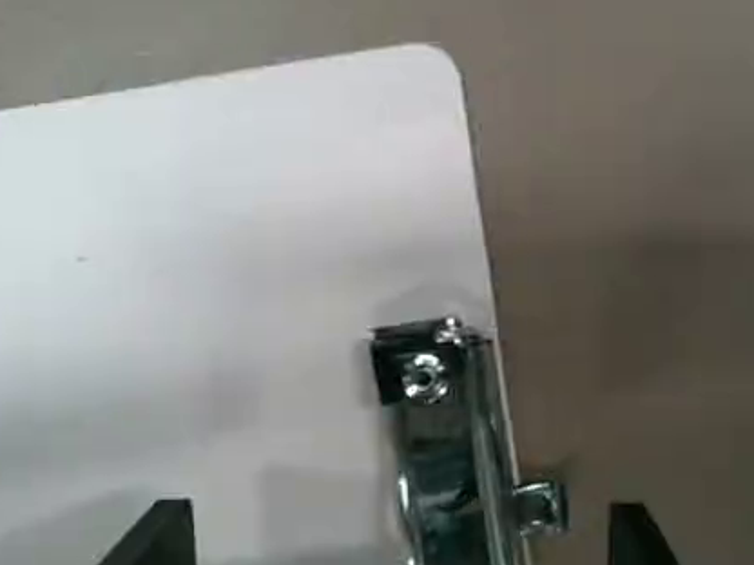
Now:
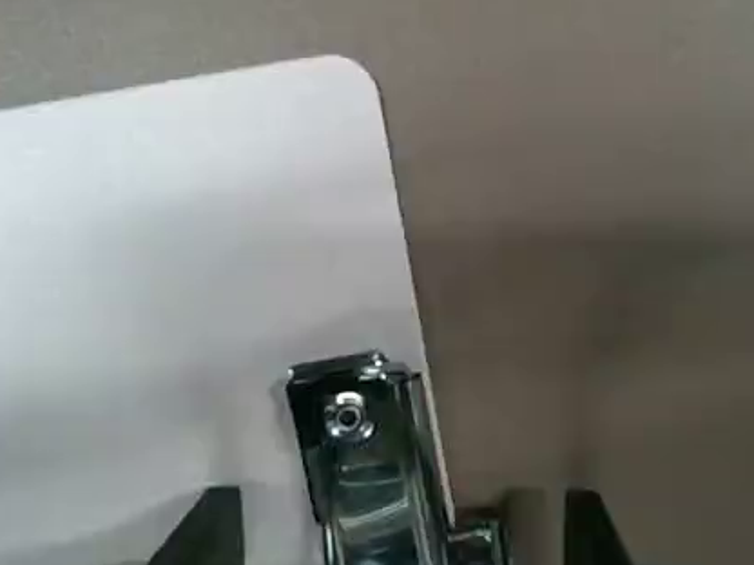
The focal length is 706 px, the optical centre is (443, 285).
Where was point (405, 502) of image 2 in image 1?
[473, 458]
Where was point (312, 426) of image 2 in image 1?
[392, 384]
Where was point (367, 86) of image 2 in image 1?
[450, 72]
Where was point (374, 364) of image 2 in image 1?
[449, 329]
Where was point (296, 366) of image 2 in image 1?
[377, 329]
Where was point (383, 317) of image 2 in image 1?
[456, 289]
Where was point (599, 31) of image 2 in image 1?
[666, 24]
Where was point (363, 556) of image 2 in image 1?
[433, 507]
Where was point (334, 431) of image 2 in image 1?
[410, 391]
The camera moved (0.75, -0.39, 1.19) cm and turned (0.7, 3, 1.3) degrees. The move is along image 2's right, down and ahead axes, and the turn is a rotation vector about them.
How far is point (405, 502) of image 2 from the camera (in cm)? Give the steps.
In image 1: (473, 458)
Lens distortion: small
Corrected for the turn = (473, 458) rotated by (-0.7, -3, -1.3) degrees = (440, 467)
Disparity in x = 440 - 405 = 35 px
Pixels from centre = 440 - 443 = -3 px
Depth = (focal length × move right - pixels from centre × move ahead) / disparity = (706 × 0.75 - (-3) × 1.19) / 35 = (529.5 - (-3.57)) / 35 = 533.07 / 35 = 15.2 cm
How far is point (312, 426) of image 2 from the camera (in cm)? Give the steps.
In image 1: (392, 384)
Lens distortion: small
Corrected for the turn = (392, 384) rotated by (-0.7, -3, -1.3) degrees = (357, 395)
Disparity in x = 357 - 312 = 45 px
Pixels from centre = 357 - 443 = -86 px
Depth = (focal length × move right - pixels from centre × move ahead) / disparity = (706 × 0.75 - (-86) × 1.19) / 45 = (529.5 - (-102.34)) / 45 = 631.84 / 45 = 14.0 cm
